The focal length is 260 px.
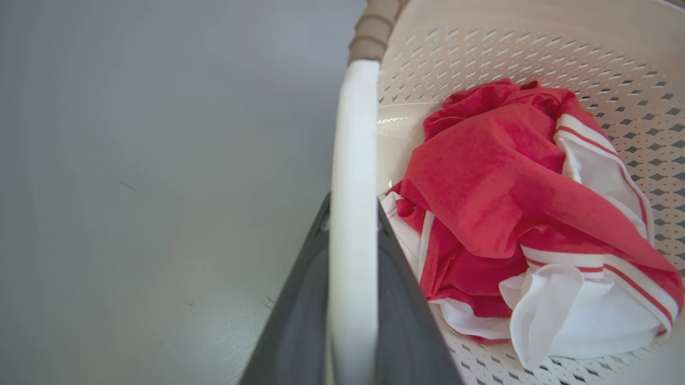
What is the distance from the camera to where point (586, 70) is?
0.597ft

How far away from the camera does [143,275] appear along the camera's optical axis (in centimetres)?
18.8

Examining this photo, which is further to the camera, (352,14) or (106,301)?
(352,14)

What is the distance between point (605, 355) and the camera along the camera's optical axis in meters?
0.16

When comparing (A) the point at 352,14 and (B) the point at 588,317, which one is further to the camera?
(A) the point at 352,14

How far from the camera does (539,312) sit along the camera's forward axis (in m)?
0.16

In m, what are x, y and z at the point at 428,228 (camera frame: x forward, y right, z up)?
(0.199, 0.067, -0.034)

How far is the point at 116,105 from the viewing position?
0.18 meters

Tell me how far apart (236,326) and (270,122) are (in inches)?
6.49

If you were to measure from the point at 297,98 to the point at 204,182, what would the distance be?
10.0 cm

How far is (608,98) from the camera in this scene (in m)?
0.20

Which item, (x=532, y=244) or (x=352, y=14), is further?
(x=352, y=14)

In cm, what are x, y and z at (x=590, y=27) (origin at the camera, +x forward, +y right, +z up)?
(14.7, 15.0, 9.5)

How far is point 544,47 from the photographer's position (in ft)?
0.54

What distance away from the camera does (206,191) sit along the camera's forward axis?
19.9 centimetres

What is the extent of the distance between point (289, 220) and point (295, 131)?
0.07 m

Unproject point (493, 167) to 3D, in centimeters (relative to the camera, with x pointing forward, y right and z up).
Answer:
(16.1, 9.5, 1.1)

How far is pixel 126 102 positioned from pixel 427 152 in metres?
0.22

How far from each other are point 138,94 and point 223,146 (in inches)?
2.75

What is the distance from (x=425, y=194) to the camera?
0.613 feet

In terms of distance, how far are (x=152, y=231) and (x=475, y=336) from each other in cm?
25.3
